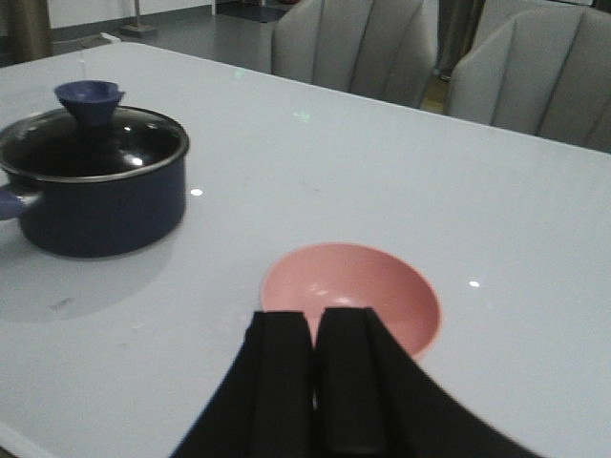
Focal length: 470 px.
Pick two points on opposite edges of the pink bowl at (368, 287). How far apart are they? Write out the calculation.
Actual size ~ 13.1 cm
Opposite edges: (264, 280), (440, 310)
Size in the image = sqrt((440 - 264)**2 + (310 - 280)**2) = 179 px
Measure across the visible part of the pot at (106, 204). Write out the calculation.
Actual size ~ 17.1 cm
Opposite edges: (94, 80), (94, 257)
Size in the image = 257 - 80 = 177 px
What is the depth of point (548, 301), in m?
0.458
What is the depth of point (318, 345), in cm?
10.1
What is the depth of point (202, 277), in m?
0.439
